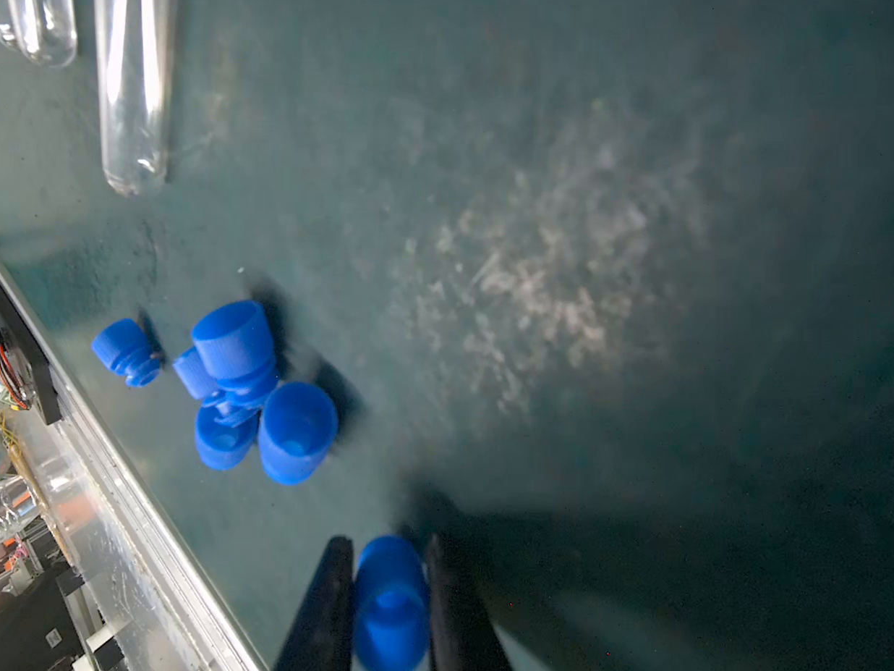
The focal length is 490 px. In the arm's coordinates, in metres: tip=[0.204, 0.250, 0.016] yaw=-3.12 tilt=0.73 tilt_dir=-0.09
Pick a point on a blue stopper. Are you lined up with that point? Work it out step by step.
Blue stopper: at (391, 610)
Spot straight below the gripper: (387, 567)
Gap right in the picture ≈ 0.008 m
Gap up in the picture ≈ 0.005 m, ignoring height (the point only appears below the landing spot because of the viewpoint)
Picture right, in the arm's axes = (cos(yaw), sin(yaw)) = (cos(-3.12), sin(-3.12)) = (-1.000, -0.022)
Picture up, in the arm's axes = (-sin(yaw), cos(yaw)) = (0.022, -1.000)
Move = gap right · picture right + gap up · picture up = 0.008 · (-1.000, -0.022) + 0.005 · (0.022, -1.000) = (-0.008, -0.005) m
Target = tip + move = (0.204, 0.250) + (-0.008, -0.005) = (0.196, 0.245) m
Length of the move = √((-0.008)² + (-0.005)²) = 0.009 m
Lined up (within 0.02 m)? 0.009 < 0.02, so yes
